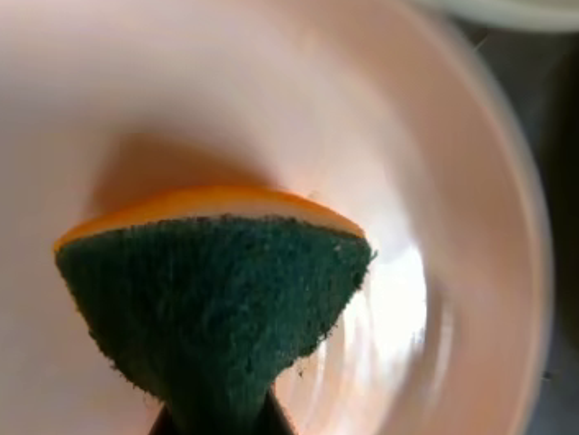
Find the depth of the sponge near column 212, row 293. Answer in cm.
Roughly 6.5cm.
Depth check: which is nearer the camera, the point at column 30, row 53 or the point at column 110, row 425?
The point at column 30, row 53, I think.
Determine whether the point at column 289, row 100 or the point at column 461, row 324 is closer to the camera.
Looks like the point at column 289, row 100.
